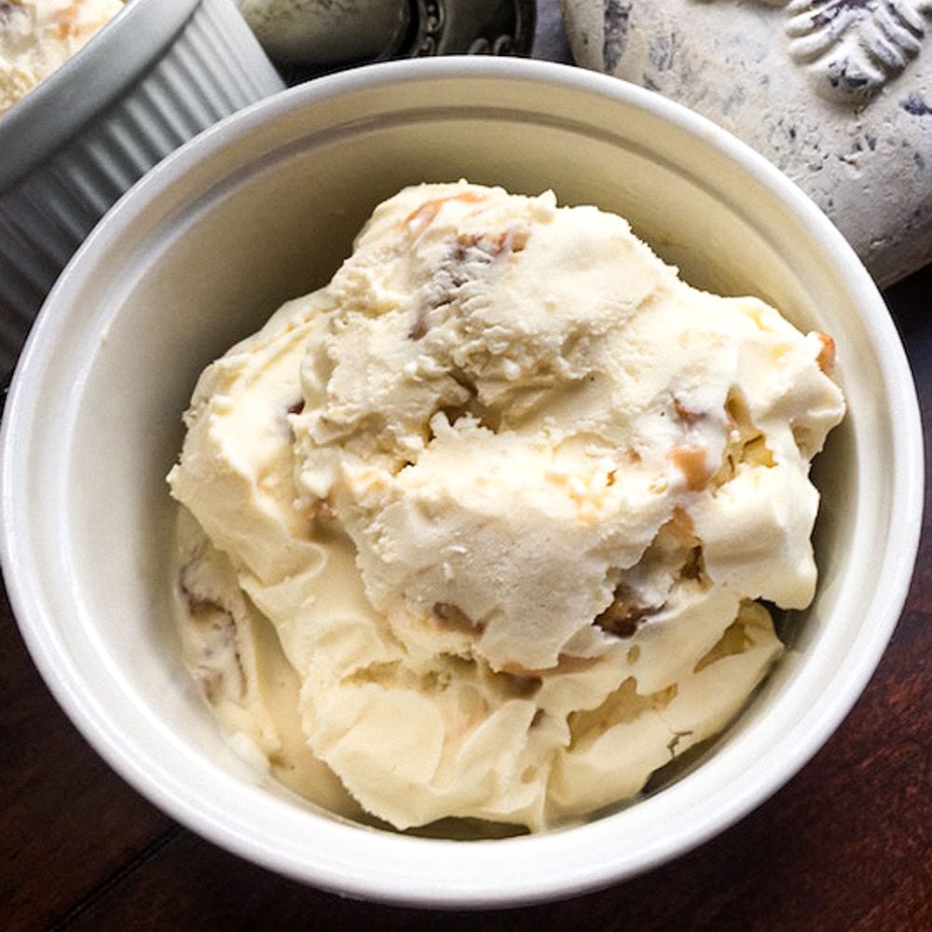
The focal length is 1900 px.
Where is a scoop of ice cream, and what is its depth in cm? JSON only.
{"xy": [514, 504], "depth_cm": 18.0}
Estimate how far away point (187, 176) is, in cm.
19.8
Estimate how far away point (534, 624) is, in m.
0.180
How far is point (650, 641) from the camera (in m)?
0.184
